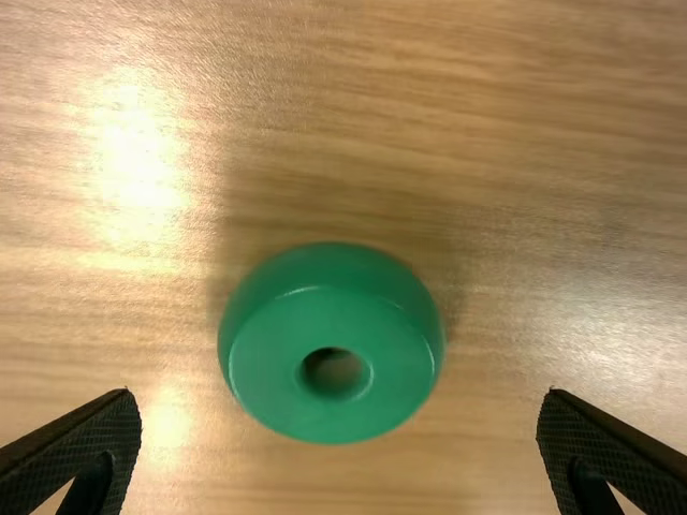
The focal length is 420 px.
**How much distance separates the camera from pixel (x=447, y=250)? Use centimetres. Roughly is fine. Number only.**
11

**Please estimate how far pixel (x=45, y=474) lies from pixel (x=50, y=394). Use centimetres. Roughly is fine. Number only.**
8

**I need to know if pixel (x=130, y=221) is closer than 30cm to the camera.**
yes

